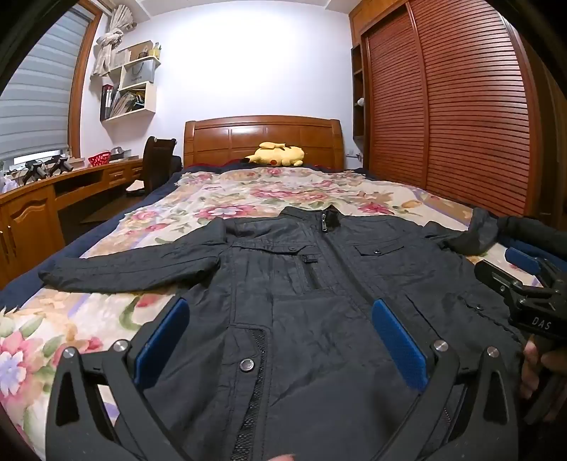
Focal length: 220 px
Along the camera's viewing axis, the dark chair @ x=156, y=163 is 114.5 cm out.
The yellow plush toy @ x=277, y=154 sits 160.8 cm from the camera.
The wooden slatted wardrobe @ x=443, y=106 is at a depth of 73.4 cm.
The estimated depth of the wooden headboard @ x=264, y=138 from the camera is 175.0 cm.
